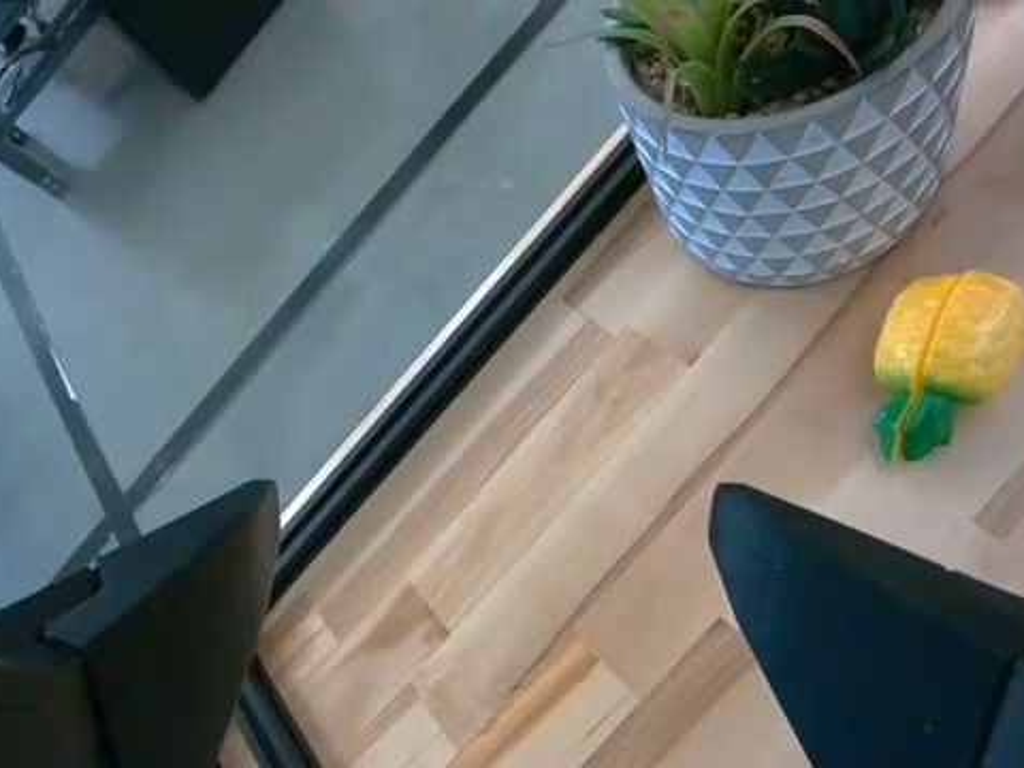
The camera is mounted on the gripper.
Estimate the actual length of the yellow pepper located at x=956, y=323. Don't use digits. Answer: sixty-five millimetres
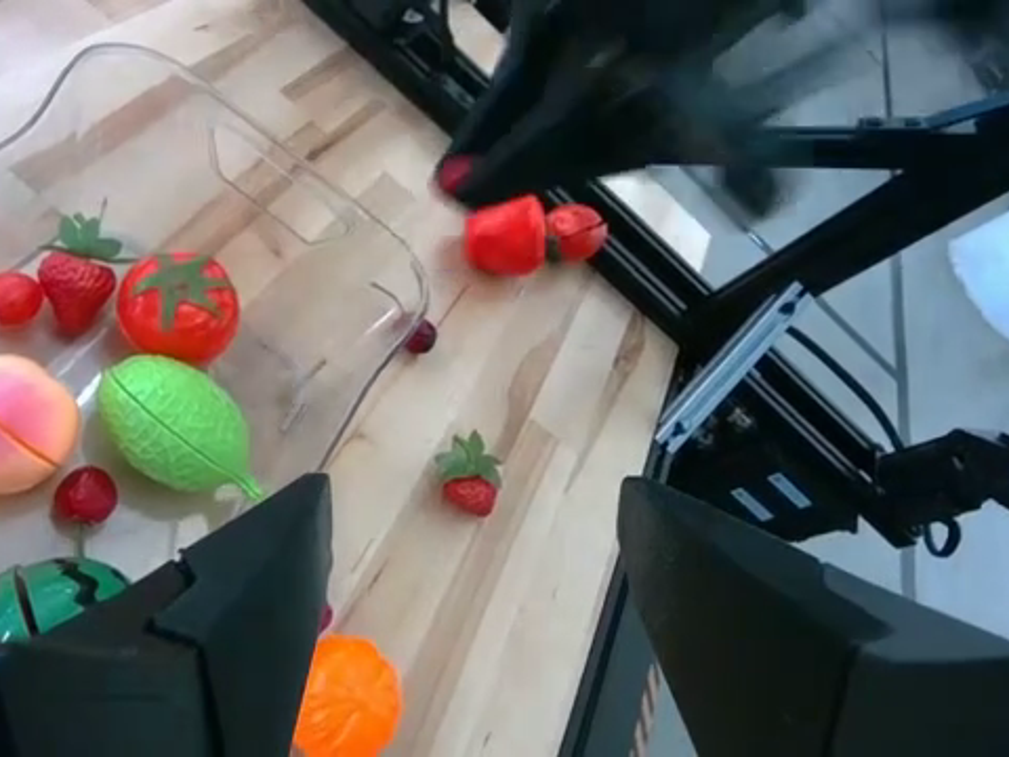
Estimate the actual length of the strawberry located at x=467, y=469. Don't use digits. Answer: forty-four millimetres
